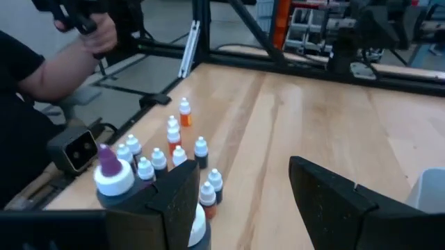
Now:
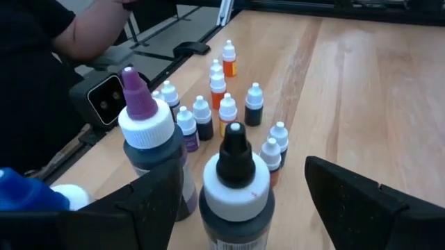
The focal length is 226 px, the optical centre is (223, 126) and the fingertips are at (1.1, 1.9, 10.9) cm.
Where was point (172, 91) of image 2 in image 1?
[135, 143]
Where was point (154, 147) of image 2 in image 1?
[119, 194]
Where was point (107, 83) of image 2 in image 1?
[81, 137]
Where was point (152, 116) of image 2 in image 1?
[118, 173]
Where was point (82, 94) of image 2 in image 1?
[58, 146]
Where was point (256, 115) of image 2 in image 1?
[203, 161]
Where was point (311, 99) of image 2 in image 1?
[248, 145]
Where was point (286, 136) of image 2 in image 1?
[220, 178]
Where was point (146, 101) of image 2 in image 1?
[114, 164]
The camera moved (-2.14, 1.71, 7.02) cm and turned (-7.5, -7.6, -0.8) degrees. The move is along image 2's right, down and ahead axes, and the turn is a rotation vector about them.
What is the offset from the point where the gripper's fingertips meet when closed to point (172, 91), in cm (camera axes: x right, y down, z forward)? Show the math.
Match in image 1: (135, 143)
Lens distortion: small
With the camera's turn undone = (135, 143) rotated by (7.5, 7.6, 0.8) degrees = (168, 112)
Shift in y = 112 - 91 = 21 px
Pixels from centre = 112 - 126 = -14 px
Depth = (focal length × move down - pixels from centre × move ahead) / shift = (226 × 1.71 - (-14) × 7.02) / 21 = (386.46 - (-98.28)) / 21 = 484.74 / 21 = 23.1 cm
Right of the camera = (x - centre x) × depth / focal length = (172 - 223) × 23.1 / 226 = -5.2 cm
Down from the camera = (y - centre y) × depth / focal length = (91 - 126) × 23.1 / 226 = -3.6 cm
From the fingertips = (right, down, depth) - fingertips = (-5.2, -3.6, 23.1) - (1.1, 1.9, 10.9) = (-6.3, -5.5, 12.2) cm
Between the fingers? no
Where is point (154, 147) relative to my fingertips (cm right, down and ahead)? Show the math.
Match in image 1: (119, 194)
Lens distortion: small
With the camera's turn undone = (119, 194) rotated by (7.5, 7.6, 0.8) degrees = (155, 159)
Shift in y = 159 - 147 = 12 px
Pixels from centre = 159 - 126 = 33 px
Depth = (focal length × move down - pixels from centre × move ahead) / shift = (226 × 1.71 - 33 × 7.02) / 12 = (386.46 - 231.66) / 12 = 154.8 / 12 = 12.9 cm
Right of the camera = (x - centre x) × depth / focal length = (154 - 223) × 12.9 / 226 = -3.9 cm
Down from the camera = (y - centre y) × depth / focal length = (147 - 126) × 12.9 / 226 = 1.2 cm
From the fingertips = (right, down, depth) - fingertips = (-3.9, 1.2, 12.9) - (1.1, 1.9, 10.9) = (-5.0, -0.7, 2.0) cm
Between the fingers? no
